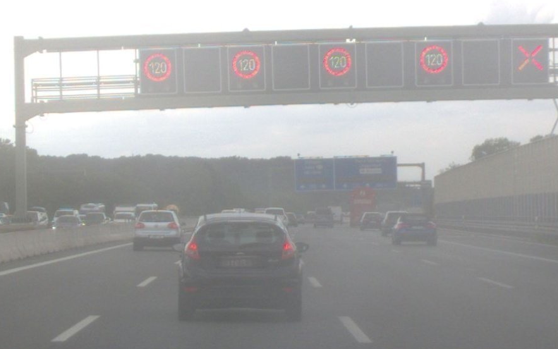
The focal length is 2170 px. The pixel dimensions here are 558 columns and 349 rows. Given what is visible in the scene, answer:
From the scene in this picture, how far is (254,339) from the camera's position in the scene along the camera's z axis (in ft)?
82.7

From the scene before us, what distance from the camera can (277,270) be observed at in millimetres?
27067

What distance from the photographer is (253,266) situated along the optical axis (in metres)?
27.2

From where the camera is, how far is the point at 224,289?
27.1 metres

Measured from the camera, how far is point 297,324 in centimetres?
2792
